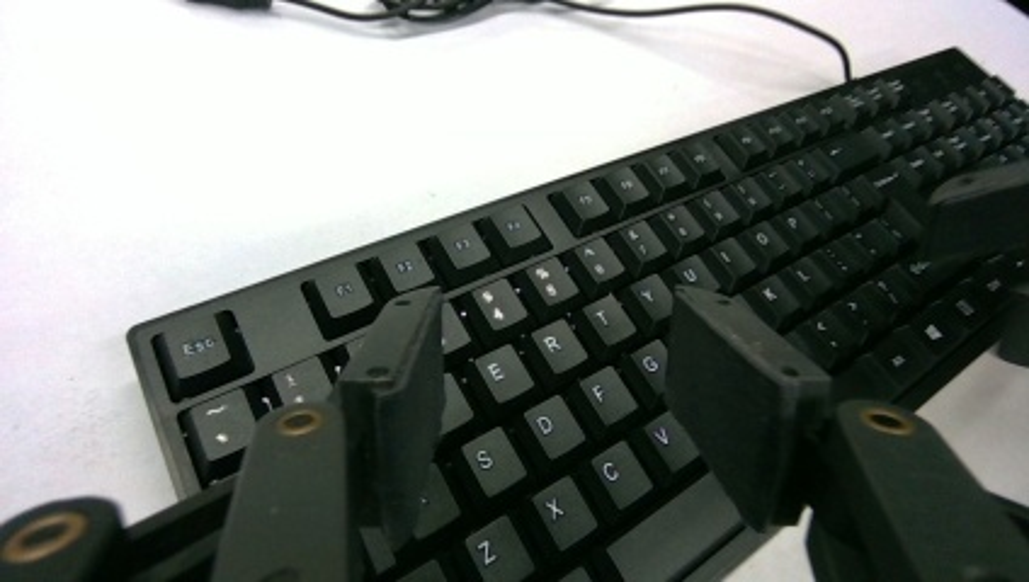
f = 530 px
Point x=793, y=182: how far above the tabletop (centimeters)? It's 2.3 cm up.
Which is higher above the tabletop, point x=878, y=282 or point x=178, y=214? Point x=878, y=282 is higher.
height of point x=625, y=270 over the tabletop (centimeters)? Its height is 2.3 cm.
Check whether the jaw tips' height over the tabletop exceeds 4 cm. yes
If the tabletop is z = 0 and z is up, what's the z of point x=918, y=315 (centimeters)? Its height is 1.9 cm.
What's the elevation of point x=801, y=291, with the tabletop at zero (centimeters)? Its height is 2.1 cm.
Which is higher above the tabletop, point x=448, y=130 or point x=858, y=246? It's point x=858, y=246.
